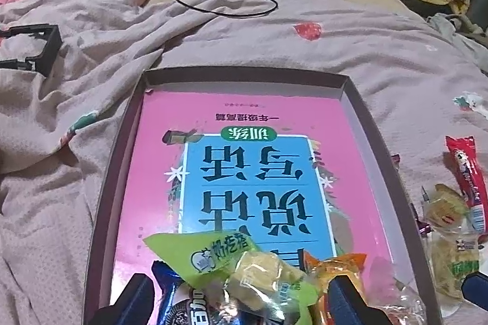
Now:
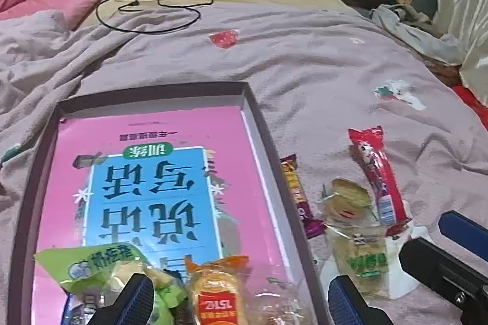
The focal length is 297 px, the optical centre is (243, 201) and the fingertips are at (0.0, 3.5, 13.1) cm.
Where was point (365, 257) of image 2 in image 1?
[464, 262]
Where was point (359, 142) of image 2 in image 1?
[455, 150]
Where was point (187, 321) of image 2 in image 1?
[316, 321]
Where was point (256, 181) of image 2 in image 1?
[364, 178]
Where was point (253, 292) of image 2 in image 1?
[372, 291]
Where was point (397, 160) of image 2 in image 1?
[481, 172]
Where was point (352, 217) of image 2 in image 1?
[452, 223]
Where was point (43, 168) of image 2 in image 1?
[128, 140]
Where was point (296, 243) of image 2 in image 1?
[407, 244]
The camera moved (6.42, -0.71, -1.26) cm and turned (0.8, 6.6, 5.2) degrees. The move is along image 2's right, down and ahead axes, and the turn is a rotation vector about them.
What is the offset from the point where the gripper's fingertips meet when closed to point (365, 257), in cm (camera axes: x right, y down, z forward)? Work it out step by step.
Match in image 1: (464, 262)
Lens distortion: too large to triangulate
Estimated depth ~ 21.9 cm
Right of the camera ~ 9.7 cm
Down from the camera ~ 4.4 cm
From the fingertips = (right, down, depth) - fingertips = (9.7, 4.4, 21.9) - (0.0, 3.5, 13.1) = (9.7, 0.9, 8.8) cm
Would the fingertips close on that exact spot? no
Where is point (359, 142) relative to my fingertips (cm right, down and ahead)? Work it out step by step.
Match in image 1: (455, 150)
Lens distortion: too large to triangulate
Estimated depth ~ 27.6 cm
Right of the camera ~ 11.5 cm
Down from the camera ~ -6.0 cm
From the fingertips = (right, down, depth) - fingertips = (11.5, -6.0, 27.6) - (0.0, 3.5, 13.1) = (11.5, -9.5, 14.5) cm
Would the fingertips close on that exact spot? no
